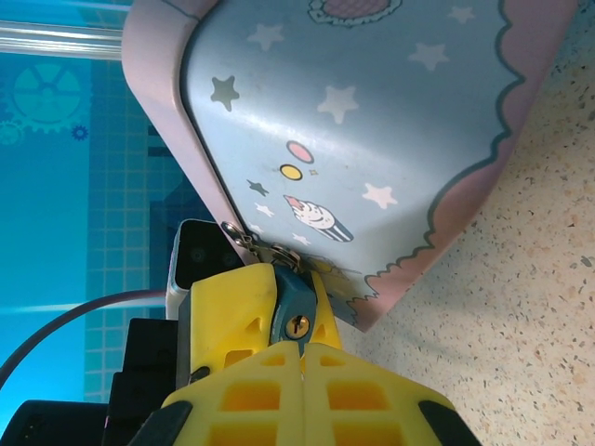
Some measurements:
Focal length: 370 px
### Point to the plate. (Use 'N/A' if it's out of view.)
N/A

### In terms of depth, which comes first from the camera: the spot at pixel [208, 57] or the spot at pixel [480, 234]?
It's the spot at pixel [208, 57].

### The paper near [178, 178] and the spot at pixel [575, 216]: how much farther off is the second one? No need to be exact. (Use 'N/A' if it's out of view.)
N/A

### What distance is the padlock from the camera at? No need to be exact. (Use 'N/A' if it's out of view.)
About 0.11 m from the camera.

